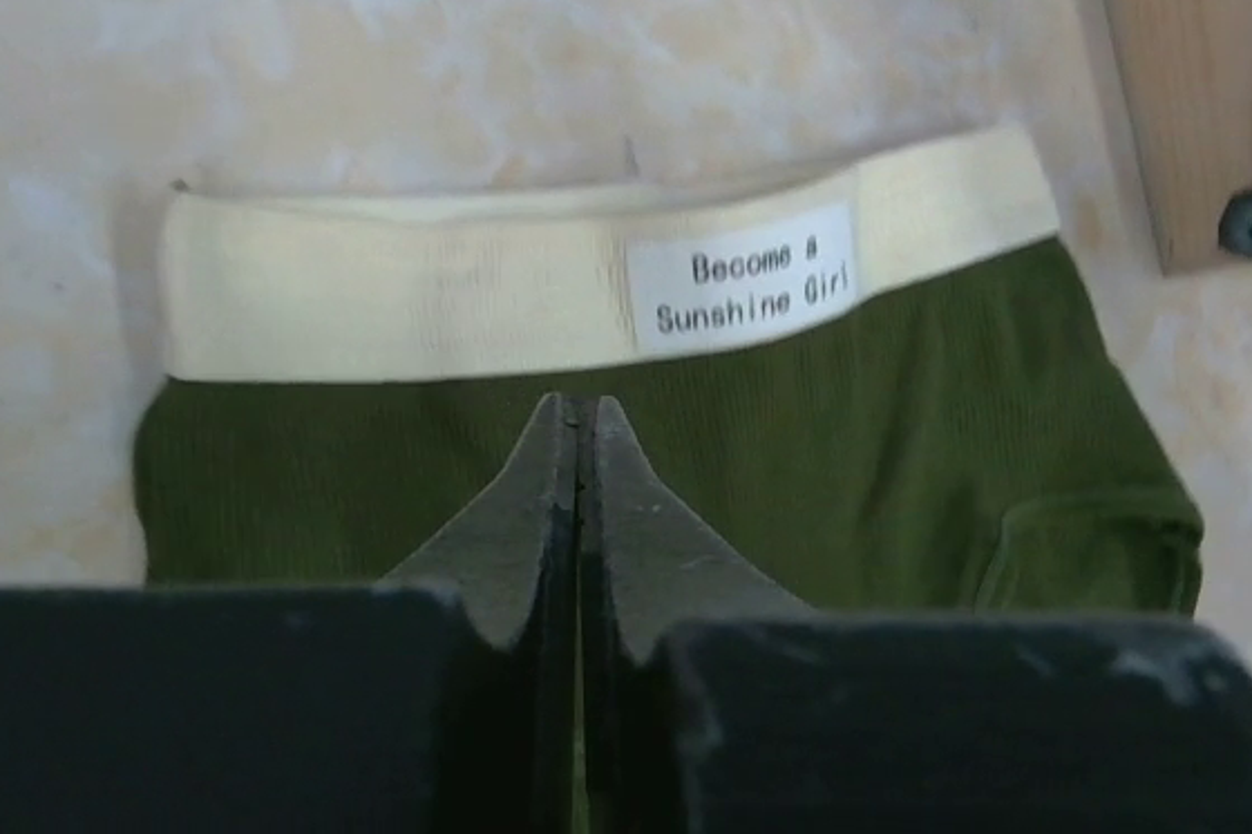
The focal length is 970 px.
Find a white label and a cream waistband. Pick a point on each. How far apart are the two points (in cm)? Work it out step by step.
White label: pixel (750, 285), depth ≈ 25.8 cm
Cream waistband: pixel (553, 280), depth ≈ 23.7 cm
Offset across the image ≈ 5.2 cm
Depth offset = 25.8 − 23.7 = 2.1 cm
Total distance = √(offset across the image² + depth offset²) = √(5.2² + 2.1²) = 5.6 cm
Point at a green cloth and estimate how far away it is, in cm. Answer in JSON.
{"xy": [915, 452], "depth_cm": 27.4}
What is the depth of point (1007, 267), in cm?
29.9
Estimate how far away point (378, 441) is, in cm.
20.9
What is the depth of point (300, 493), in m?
0.20
